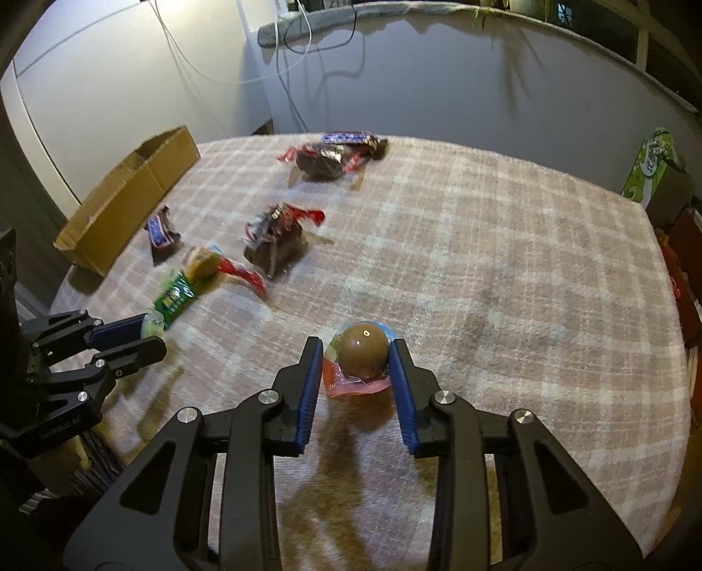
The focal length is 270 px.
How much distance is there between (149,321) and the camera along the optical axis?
0.491 ft

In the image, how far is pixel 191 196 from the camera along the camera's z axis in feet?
0.948

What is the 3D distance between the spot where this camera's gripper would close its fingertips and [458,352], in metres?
0.060

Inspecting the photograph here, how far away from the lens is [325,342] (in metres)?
0.157

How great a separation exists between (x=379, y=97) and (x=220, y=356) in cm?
71.3

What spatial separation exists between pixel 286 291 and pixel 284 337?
1.38 inches

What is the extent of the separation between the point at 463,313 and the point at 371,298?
5.8 centimetres

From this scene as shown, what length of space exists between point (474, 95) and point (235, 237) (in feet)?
2.104

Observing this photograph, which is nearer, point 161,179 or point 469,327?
point 469,327

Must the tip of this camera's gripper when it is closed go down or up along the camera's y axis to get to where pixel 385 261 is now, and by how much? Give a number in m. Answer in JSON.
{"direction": "up", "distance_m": 0.048}

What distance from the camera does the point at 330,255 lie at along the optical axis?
0.196 meters

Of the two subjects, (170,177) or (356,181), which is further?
(170,177)

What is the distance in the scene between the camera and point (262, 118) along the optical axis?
718mm

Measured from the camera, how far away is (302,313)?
17.0 cm

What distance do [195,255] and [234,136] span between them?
0.609 metres

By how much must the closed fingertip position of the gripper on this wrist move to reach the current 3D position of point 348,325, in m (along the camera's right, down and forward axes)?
(-0.003, -0.008, 0.032)

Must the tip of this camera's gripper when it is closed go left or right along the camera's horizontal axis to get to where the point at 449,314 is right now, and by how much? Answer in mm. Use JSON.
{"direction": "right", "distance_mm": 57}

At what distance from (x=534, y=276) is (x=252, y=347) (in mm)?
195

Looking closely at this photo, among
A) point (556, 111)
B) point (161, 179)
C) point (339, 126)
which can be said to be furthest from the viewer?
point (339, 126)

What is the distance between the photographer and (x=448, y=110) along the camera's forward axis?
566 mm

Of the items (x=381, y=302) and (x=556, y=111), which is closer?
(x=381, y=302)

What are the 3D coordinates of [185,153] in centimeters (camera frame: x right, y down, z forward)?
(-25.6, -19.1, 32.7)

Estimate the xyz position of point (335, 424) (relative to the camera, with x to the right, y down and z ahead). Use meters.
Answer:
(-0.009, 0.076, 0.126)

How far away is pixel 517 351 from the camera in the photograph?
13.2cm

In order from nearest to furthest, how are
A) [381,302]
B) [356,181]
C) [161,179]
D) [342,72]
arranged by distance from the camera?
[381,302] → [356,181] → [161,179] → [342,72]

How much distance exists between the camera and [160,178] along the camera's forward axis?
293mm

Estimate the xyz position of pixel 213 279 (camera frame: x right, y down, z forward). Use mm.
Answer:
(-111, 2, 198)
